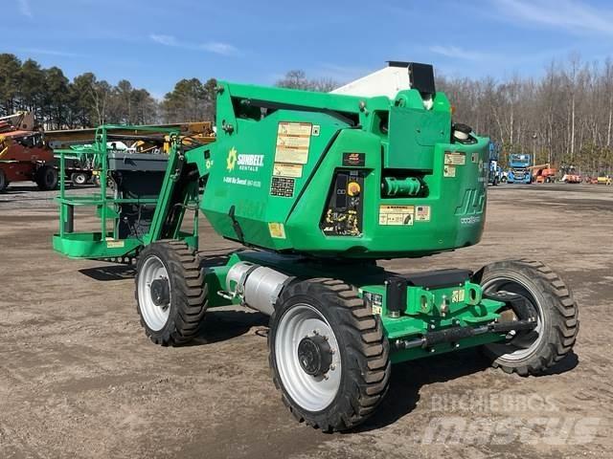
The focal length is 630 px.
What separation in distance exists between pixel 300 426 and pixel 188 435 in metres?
0.76

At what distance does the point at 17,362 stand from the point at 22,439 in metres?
1.62

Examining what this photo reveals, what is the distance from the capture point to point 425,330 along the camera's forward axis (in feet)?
15.0

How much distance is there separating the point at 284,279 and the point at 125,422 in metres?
1.81

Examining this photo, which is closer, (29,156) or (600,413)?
(600,413)

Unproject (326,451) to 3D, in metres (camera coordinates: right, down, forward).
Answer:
(0.12, 1.39, 3.90)

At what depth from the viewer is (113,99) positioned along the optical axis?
78.8 meters

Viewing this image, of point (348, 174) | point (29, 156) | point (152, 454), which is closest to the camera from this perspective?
point (152, 454)

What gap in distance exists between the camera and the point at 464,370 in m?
5.50

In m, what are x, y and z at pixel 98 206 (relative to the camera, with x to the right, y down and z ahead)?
(-3.03, -0.34, 9.09)

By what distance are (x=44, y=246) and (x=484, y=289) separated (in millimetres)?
9669

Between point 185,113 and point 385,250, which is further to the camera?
point 185,113

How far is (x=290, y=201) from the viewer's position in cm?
469

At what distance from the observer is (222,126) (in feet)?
19.0

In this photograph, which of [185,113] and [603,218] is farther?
[185,113]

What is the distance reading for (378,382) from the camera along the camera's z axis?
12.8 ft

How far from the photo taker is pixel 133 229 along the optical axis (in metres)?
9.63

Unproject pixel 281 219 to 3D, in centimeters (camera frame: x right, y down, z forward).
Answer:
(-19, -8, 474)

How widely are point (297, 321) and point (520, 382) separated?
2.06 metres

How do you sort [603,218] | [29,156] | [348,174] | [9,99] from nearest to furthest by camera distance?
[348,174] → [603,218] → [29,156] → [9,99]

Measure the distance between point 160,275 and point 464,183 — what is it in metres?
3.16

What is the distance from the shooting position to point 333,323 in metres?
4.08

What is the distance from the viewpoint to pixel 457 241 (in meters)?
4.91
